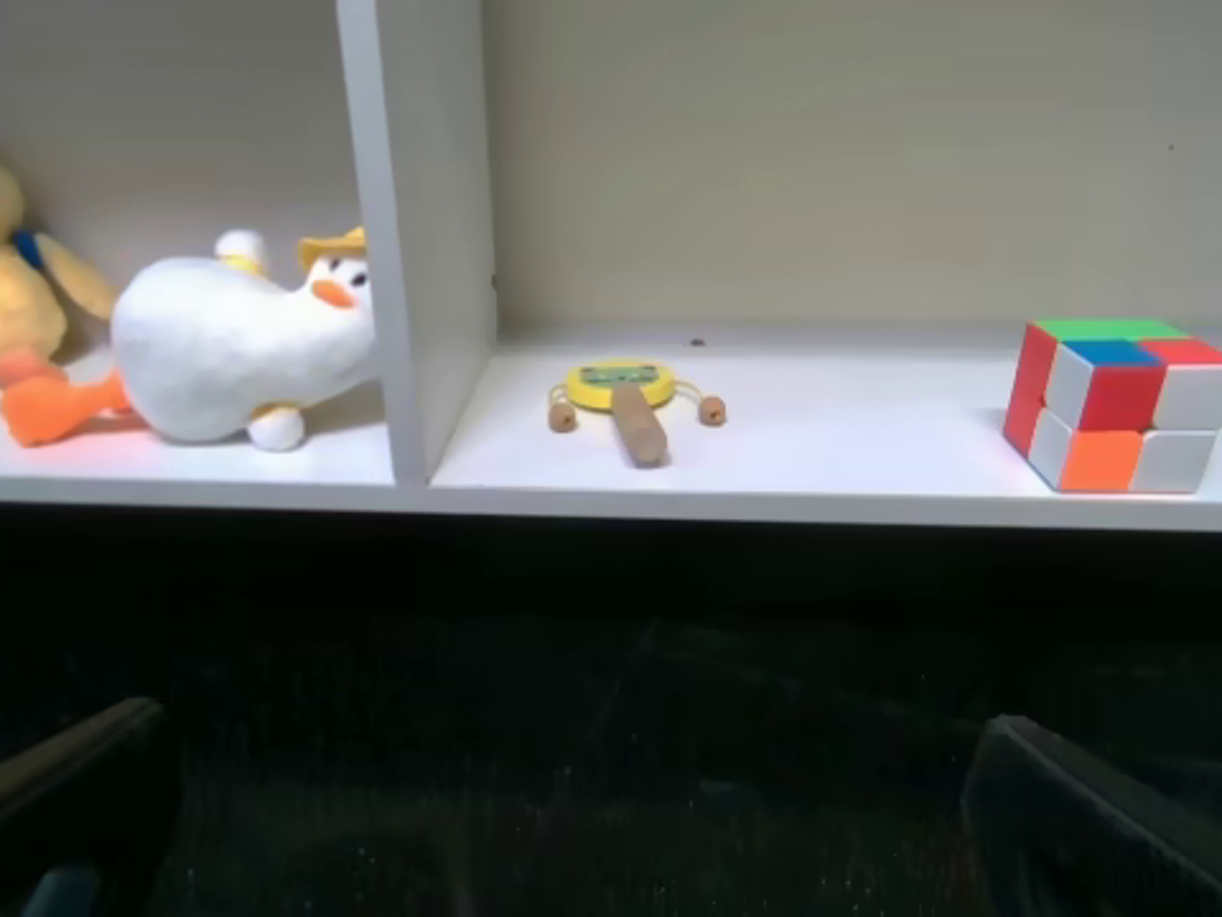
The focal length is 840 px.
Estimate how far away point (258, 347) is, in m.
0.338
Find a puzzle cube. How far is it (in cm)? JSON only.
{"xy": [1123, 385], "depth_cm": 28.8}
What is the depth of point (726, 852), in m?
0.279
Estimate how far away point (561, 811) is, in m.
0.294
